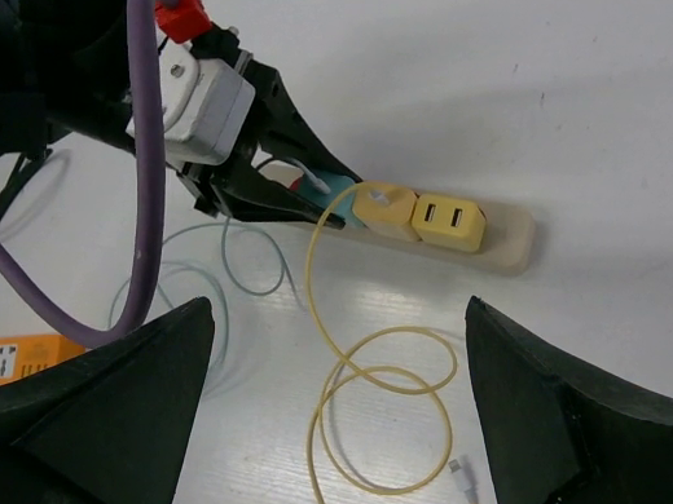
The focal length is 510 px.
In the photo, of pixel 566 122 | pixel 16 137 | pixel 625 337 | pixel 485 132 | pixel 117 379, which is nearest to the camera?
pixel 117 379

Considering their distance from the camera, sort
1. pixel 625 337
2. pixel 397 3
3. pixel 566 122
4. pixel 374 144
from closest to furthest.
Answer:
pixel 625 337, pixel 566 122, pixel 374 144, pixel 397 3

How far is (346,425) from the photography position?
39.8 cm

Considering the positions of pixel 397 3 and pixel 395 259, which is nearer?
pixel 395 259

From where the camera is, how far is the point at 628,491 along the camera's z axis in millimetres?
58

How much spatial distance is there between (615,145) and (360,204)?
0.196 metres

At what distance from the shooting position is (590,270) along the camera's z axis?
1.154 ft

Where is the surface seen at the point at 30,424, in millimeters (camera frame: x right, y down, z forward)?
(-41, 23, 70)

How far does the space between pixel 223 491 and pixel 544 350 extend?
1.308 feet

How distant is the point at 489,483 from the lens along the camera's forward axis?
1.132ft

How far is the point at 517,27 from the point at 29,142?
0.375 m

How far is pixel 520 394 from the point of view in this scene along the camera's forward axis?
0.096m

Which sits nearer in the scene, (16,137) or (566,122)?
(16,137)

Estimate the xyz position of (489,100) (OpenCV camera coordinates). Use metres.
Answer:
(0.128, -0.127, 0.417)

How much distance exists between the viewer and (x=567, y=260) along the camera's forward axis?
1.181 ft

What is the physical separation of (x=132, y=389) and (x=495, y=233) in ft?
0.994

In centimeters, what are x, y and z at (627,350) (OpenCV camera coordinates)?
(19.4, 6.6, 33.0)

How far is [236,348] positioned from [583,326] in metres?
0.286

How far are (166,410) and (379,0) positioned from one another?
0.475m

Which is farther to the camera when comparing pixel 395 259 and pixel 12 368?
pixel 12 368

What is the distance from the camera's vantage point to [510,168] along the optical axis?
1.295 feet

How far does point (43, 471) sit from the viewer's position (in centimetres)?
7.2

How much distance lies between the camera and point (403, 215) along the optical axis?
13.32 inches
